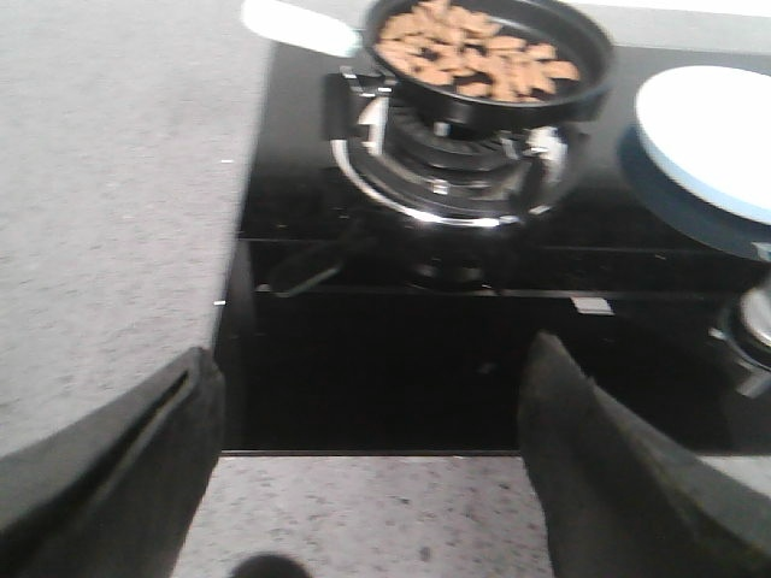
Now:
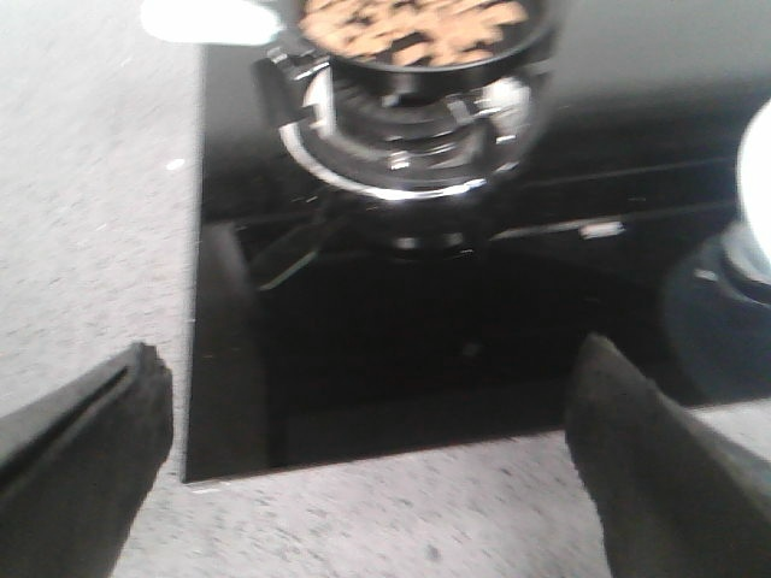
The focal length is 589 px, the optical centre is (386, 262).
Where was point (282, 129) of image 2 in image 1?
[334, 142]
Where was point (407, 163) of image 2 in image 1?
[446, 191]
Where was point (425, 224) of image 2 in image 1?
[453, 251]
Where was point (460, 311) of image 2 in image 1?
[480, 334]
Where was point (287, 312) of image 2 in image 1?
[313, 308]
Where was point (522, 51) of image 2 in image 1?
[574, 102]
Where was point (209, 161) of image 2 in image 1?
[259, 163]
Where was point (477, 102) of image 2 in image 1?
[525, 142]
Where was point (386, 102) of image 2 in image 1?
[438, 131]
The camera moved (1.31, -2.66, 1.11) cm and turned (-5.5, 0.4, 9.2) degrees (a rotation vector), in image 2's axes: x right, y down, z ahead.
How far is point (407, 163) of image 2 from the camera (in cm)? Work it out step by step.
In image 1: (446, 191)
Lens distortion: small
Without the rotation = (446, 191) rotated by (5.5, -0.4, -9.2) degrees = (426, 125)
Parallax in y = 125 − 163 = -38 px
Pixels from centre = 125 − 262 = -137 px
Depth = (focal length × move down − pixels from centre × move ahead) / parallax = (589 × (-2.66) − (-137) × 1.11) / (-38) = (-1566.74 − (-152.07)) / (-38) = -1414.67 / (-38) = 37.2 cm
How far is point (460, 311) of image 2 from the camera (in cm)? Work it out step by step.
In image 1: (480, 334)
Lens distortion: small
Without the rotation = (480, 334) rotated by (5.5, -0.4, -9.2) degrees = (481, 262)
Parallax in y = 262 − 311 = -49 px
Pixels from centre = 262 − 262 = 0 px
Depth = (focal length × move down − pixels from centre × move ahead) / parallax = (589 × (-2.66) − 0 × 1.11) / (-49) = (-1566.74 − 0) / (-49) = -1566.74 / (-49) = 32.0 cm
